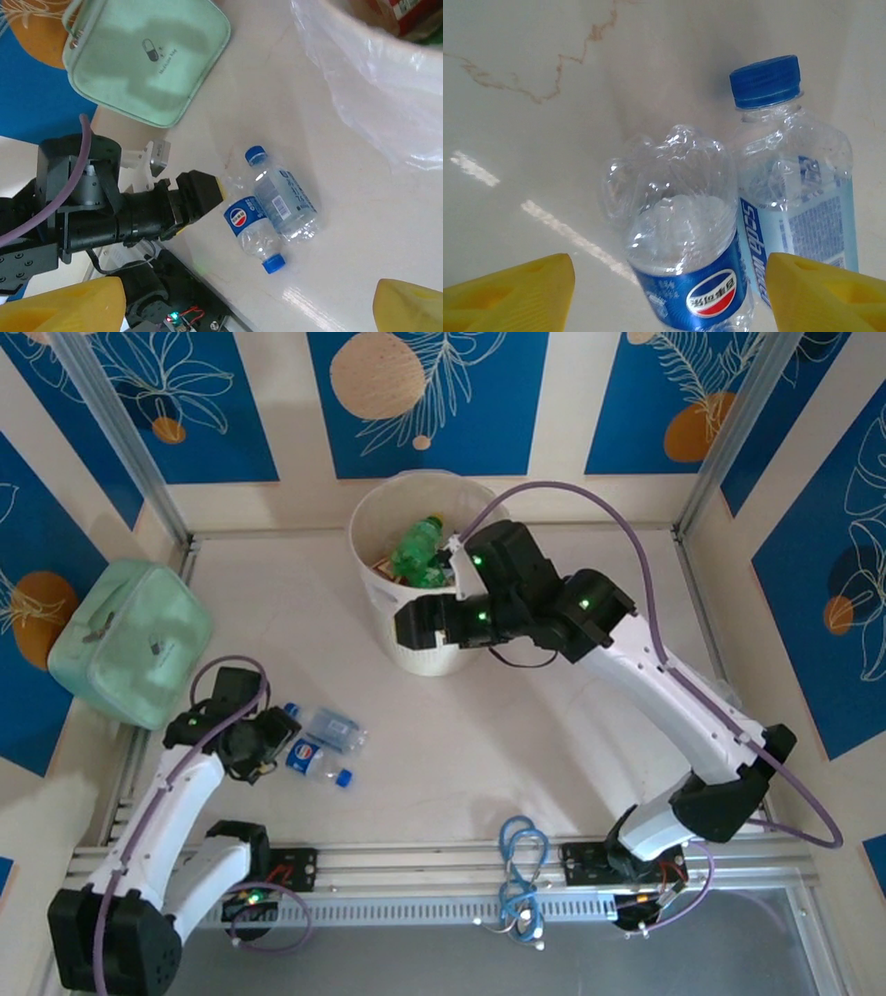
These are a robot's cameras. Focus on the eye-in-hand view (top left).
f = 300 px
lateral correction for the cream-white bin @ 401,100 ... right
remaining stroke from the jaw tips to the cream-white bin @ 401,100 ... 0.07 m
